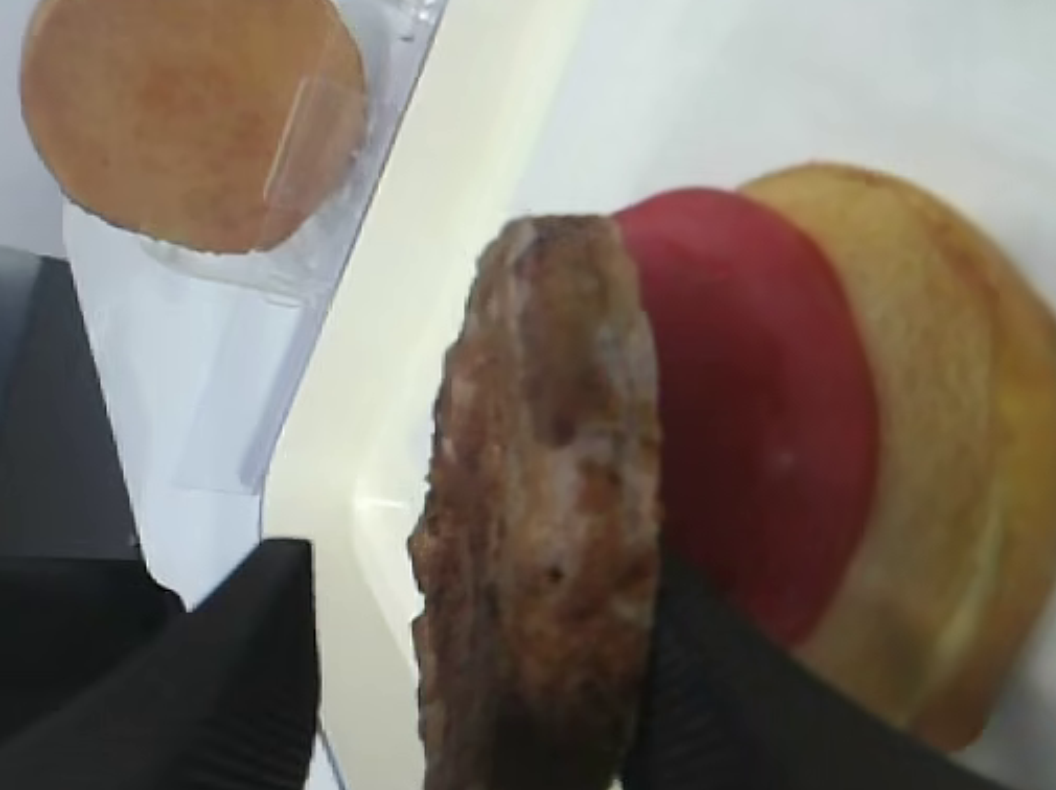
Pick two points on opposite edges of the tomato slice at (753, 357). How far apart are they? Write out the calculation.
True size: about 6.6 cm
Edges: (729, 193), (796, 642)
Size in the image = sqrt((796 - 729)^2 + (642 - 193)^2) = 454 px
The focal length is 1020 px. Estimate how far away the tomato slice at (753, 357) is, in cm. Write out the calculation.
Distance = focal length * true size / size in the image = 1020 * 6.6 / 454 = 14.8 cm
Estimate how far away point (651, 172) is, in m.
0.205
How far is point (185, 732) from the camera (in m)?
0.077
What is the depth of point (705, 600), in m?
0.098
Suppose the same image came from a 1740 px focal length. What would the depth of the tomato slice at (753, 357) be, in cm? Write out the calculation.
Distance = focal length * true size / size in the image = 1740 * 6.6 / 454 = 25.3 cm
